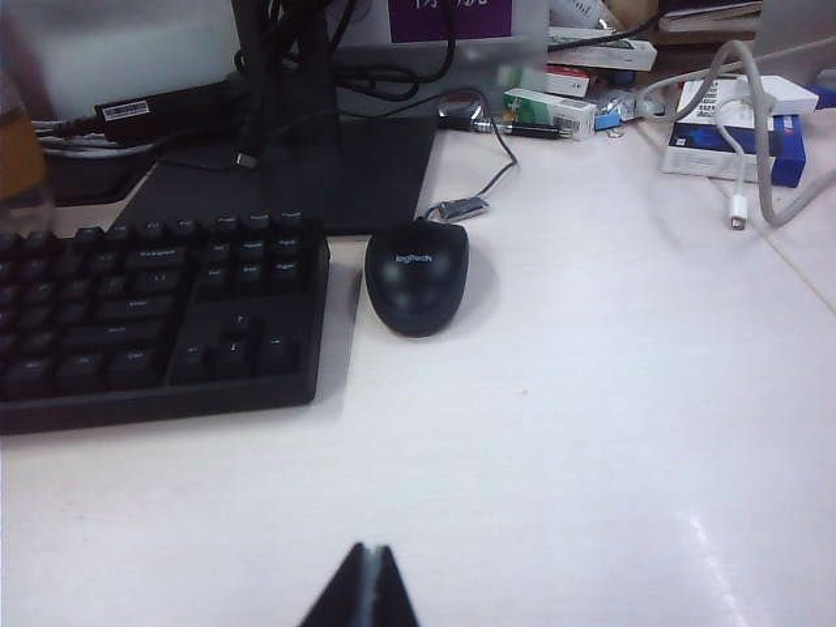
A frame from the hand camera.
i need the depth for the black mouse
In centimetres, please. Roughly is fine.
Answer:
33
